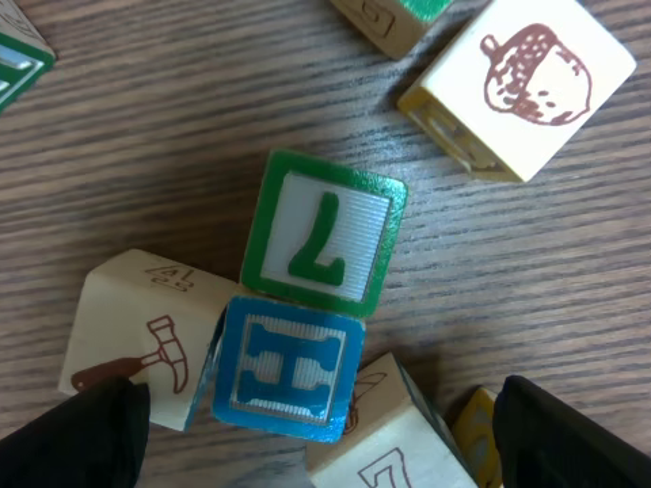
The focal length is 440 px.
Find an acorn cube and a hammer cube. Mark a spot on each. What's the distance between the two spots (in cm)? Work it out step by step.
Acorn cube: at (533, 82), depth ≈ 8.6 cm
Hammer cube: at (141, 354), depth ≈ 9.7 cm
Gap in the image plane ≈ 9.9 cm
Depth gap = 9.7 − 8.6 = 1.1 cm
Total distance = √(gap in the image plane² + depth gap²) = √(9.9² + 1.1²) = 10.0 cm
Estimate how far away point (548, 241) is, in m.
0.121
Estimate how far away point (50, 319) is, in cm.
13.0
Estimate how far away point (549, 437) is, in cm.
7.4
